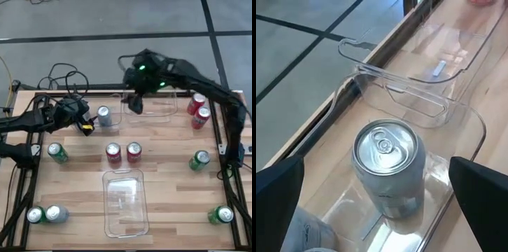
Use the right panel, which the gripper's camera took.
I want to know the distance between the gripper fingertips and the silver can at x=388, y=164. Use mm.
Distance from the claw tips to the silver can at x=388, y=164 is estimated at 76 mm.

